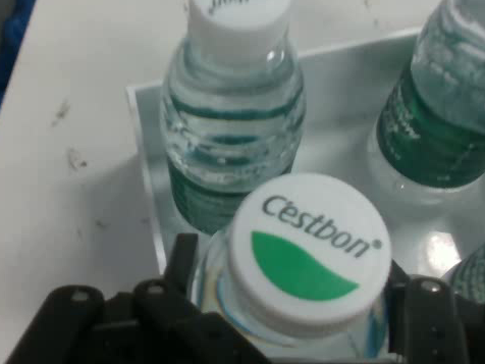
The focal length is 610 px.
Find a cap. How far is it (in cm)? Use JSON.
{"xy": [309, 241], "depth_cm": 13.8}
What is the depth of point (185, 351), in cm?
10.7
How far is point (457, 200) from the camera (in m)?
0.35
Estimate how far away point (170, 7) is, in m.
0.43
